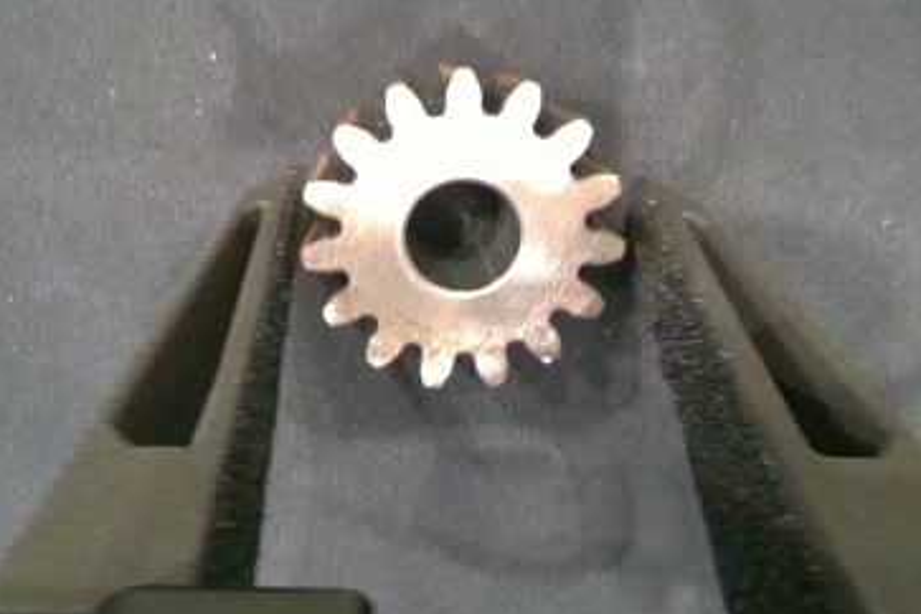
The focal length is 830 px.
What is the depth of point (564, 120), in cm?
11.9
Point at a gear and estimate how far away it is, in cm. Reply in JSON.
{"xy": [463, 244], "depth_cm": 12.3}
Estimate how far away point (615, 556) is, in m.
0.15
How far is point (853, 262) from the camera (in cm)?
13.3
